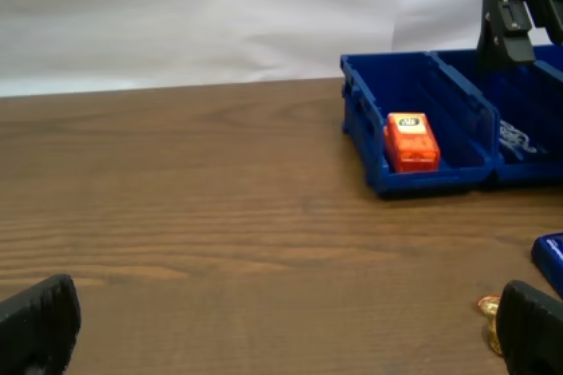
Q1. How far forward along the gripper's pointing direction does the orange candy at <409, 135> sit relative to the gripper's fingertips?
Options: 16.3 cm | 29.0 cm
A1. 29.0 cm

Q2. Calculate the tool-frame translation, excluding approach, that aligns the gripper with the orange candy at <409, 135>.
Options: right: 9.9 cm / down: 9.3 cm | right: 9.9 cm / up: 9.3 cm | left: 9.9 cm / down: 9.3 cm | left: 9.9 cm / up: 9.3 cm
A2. right: 9.9 cm / down: 9.3 cm

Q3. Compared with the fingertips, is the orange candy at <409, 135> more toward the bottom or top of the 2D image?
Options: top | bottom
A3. top

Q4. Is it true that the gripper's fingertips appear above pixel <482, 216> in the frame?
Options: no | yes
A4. no

